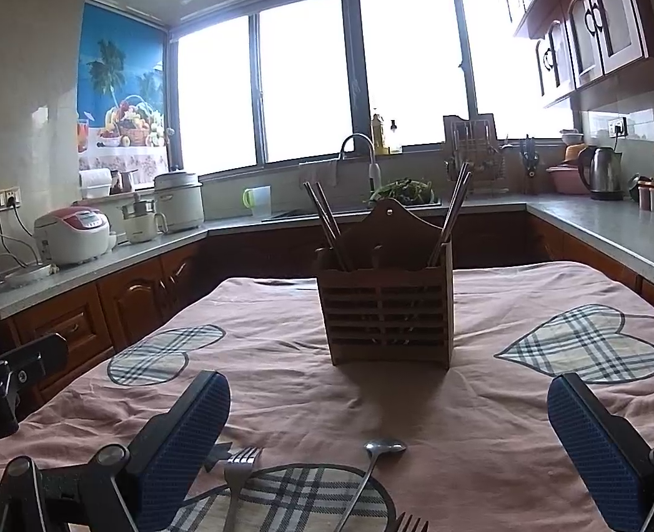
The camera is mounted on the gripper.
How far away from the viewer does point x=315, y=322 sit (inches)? 23.2 inches.
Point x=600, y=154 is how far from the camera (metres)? It's about 1.232 metres away.
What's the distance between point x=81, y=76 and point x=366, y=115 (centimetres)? I'd say 172.2 centimetres.
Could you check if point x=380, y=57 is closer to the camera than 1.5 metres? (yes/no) No
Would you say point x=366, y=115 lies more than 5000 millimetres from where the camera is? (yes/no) No
